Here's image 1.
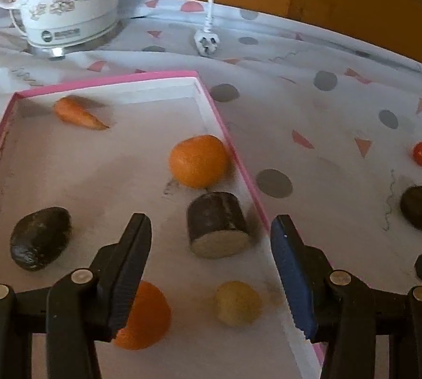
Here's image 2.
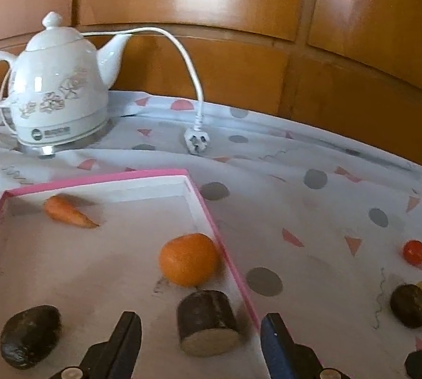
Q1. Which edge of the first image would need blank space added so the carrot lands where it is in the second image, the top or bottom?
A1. top

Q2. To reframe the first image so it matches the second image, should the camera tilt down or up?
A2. up

